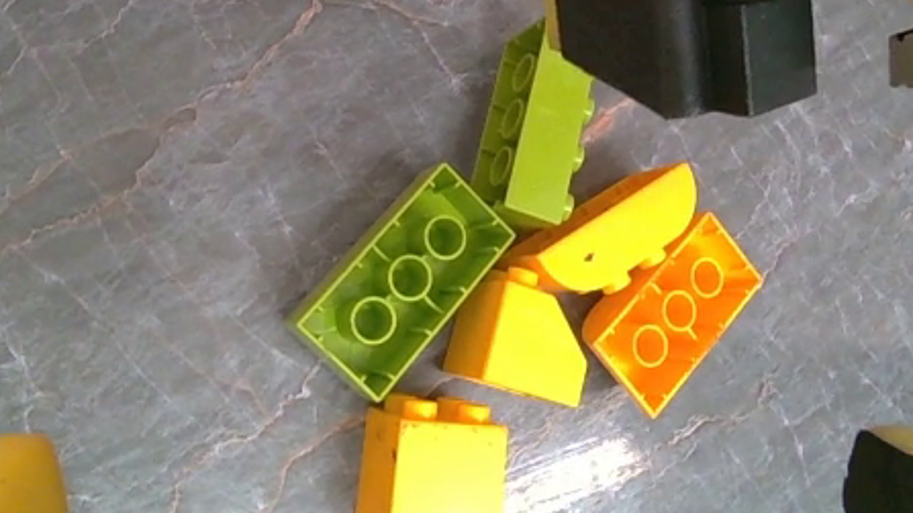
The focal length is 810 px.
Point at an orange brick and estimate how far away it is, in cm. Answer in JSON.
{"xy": [673, 313], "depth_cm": 26.6}
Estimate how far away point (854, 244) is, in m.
0.320
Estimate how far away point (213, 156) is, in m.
0.234
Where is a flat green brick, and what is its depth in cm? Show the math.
Position in the image: (403, 283)
Endpoints: (333, 363), (480, 198)
Size in the image = sqrt((480 - 333)^2 + (363 - 198)^2) = 221 px
True size: about 6.4 cm
Depth = focal length * true size / size in the image = 810 * 6.4 / 221 = 23.5 cm
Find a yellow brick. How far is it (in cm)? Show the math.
Position in the image: (429, 485)
Endpoints: (358, 481), (503, 493)
Size in the image = sqrt((503 - 358)^2 + (493 - 481)^2) = 145 px
True size: about 4.1 cm
Depth = focal length * true size / size in the image = 810 * 4.1 / 145 = 22.9 cm
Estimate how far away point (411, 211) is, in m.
0.240
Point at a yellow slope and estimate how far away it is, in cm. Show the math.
Position in the image: (519, 334)
Endpoints: (457, 315), (579, 348)
Size in the image = sqrt((579 - 457)^2 + (348 - 315)^2) = 126 px
True size: about 3.7 cm
Depth = focal length * true size / size in the image = 810 * 3.7 / 126 = 23.8 cm
